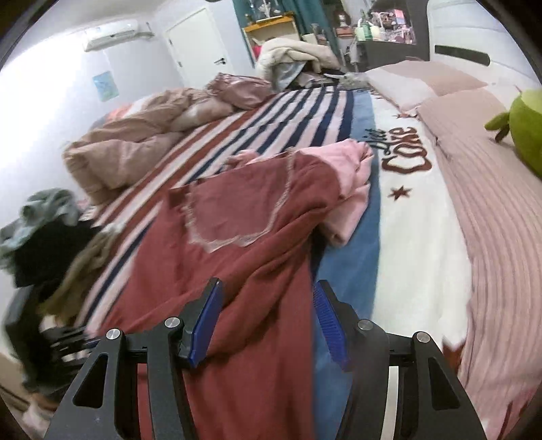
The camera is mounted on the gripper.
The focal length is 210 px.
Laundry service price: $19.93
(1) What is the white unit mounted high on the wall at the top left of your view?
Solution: An air conditioner.
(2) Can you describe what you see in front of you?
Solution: I see a bed with striped and patterned covers in a white-walled room, with a dark reddish garment and a pink cloth lying on it and rumpled bedding around the edges.
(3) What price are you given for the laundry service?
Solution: The laundry service costs $19.93.
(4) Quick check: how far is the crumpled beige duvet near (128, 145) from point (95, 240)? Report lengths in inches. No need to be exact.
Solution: 17 inches
